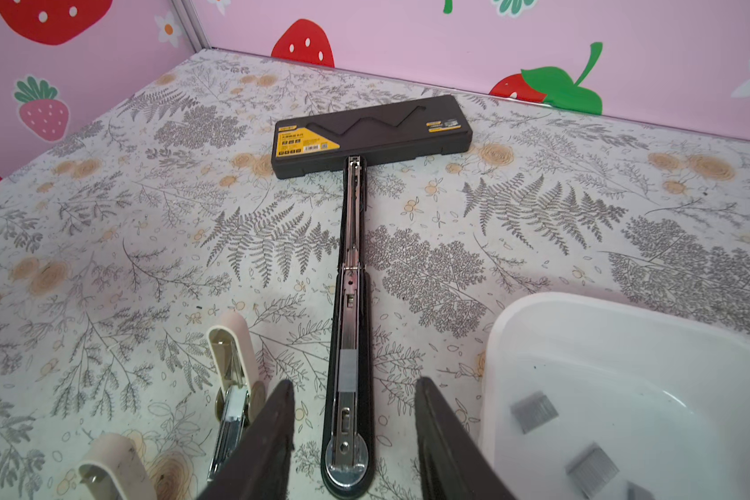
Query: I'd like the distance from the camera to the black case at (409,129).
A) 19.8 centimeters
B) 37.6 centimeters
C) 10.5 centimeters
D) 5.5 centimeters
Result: B
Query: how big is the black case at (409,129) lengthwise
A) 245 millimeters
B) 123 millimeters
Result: A
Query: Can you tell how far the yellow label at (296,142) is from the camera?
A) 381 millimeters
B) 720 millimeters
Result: A
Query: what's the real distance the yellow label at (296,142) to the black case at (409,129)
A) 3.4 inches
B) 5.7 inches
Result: B
